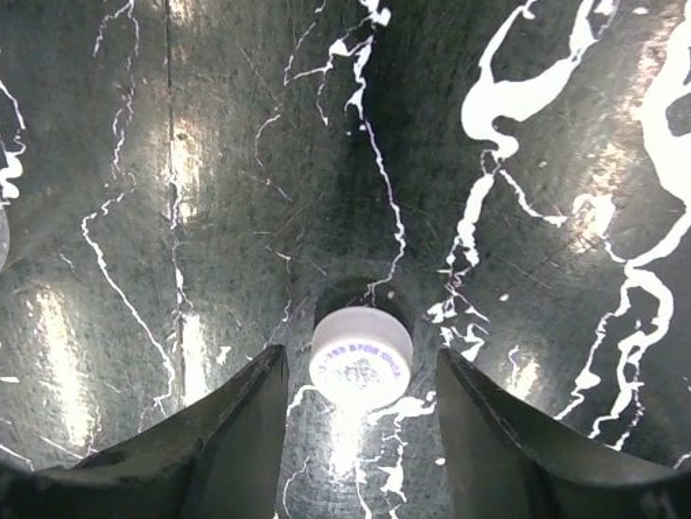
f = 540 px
1. Range to point (686, 372)? Roughly is fine.
16 cm
2. How far is point (602, 363) located from point (622, 217)? Roughly is fine.
5 cm
3. what is distance of point (3, 303) to the camera
Roughly is fine.
16 cm
4. Give me the direct distance from point (227, 407) to point (399, 107). Roughly is fine.
8 cm
5. What's the camera's distance to point (399, 107)? Roughly is fine.
12 cm
6. Estimate depth: point (602, 363). Roughly is fine.
16 cm
7. Looking at this photo, would you say point (622, 217) is nearer to the camera than point (470, 389)?
no
8. Depth to point (227, 407), please. Roughly is fine.
10 cm
